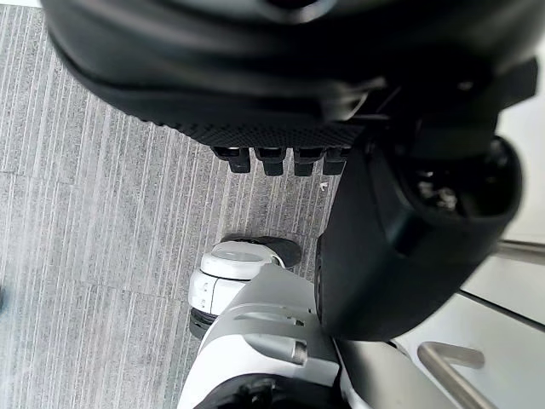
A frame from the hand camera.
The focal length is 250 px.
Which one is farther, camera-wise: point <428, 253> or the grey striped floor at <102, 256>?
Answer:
the grey striped floor at <102, 256>
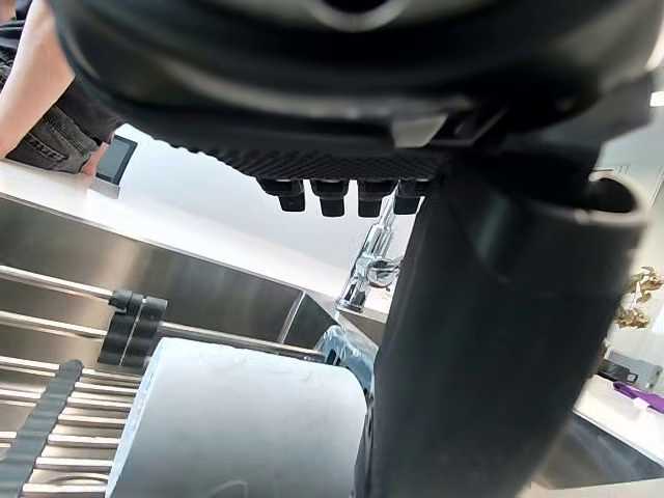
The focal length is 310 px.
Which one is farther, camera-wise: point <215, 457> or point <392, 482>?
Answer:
point <215, 457>
